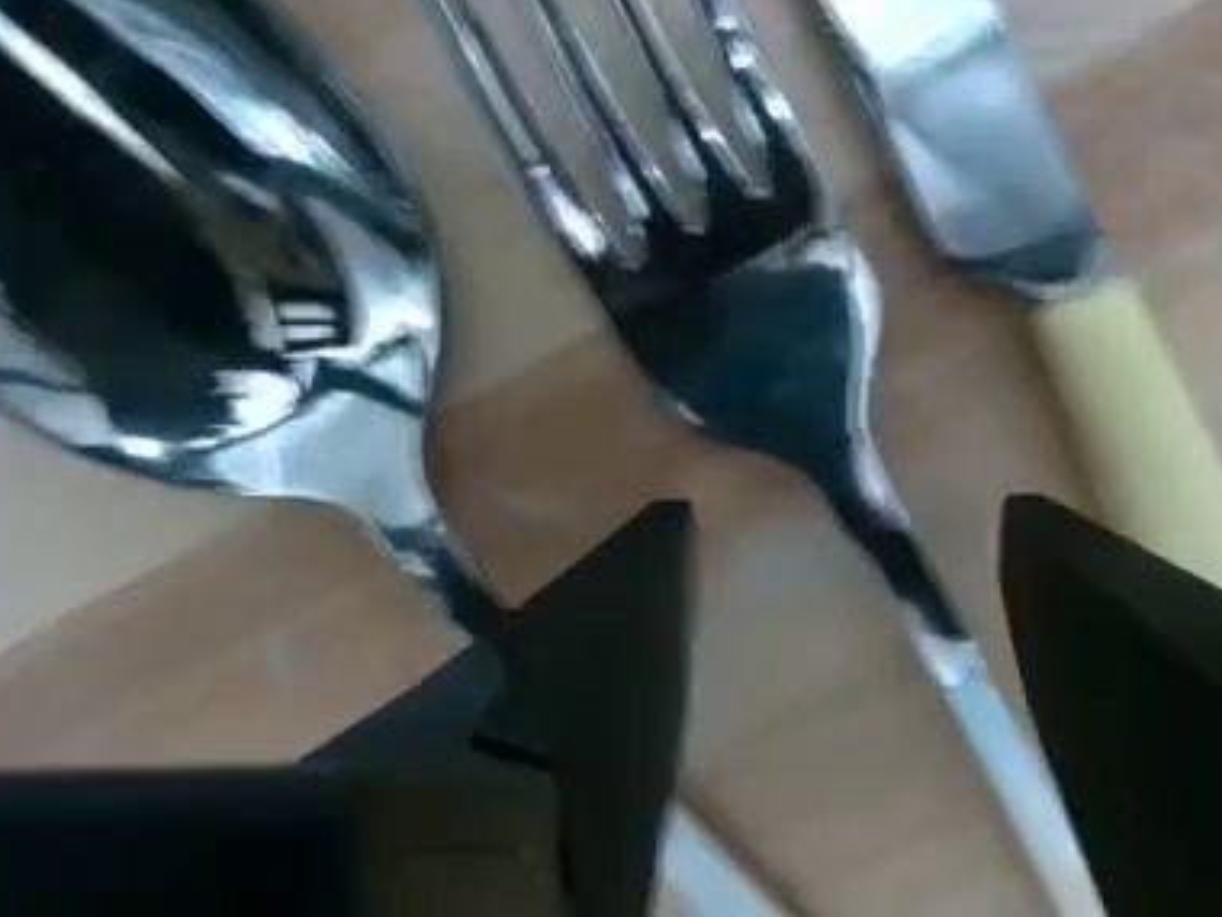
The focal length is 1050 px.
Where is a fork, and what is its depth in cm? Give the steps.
Position in the image: (725, 271)
Edges: (664, 398), (875, 288)
Apparent size = sqrt((875 - 664)^2 + (398 - 288)^2) = 238 px
Real size ≈ 2.4 cm
Depth = focal length * real size / apparent size = 1050 * 2.4 / 238 = 10.6 cm
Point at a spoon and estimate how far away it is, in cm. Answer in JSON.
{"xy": [56, 146], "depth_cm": 7.7}
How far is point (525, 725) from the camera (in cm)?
6.2
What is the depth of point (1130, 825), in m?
0.078
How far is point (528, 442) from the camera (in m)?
0.105
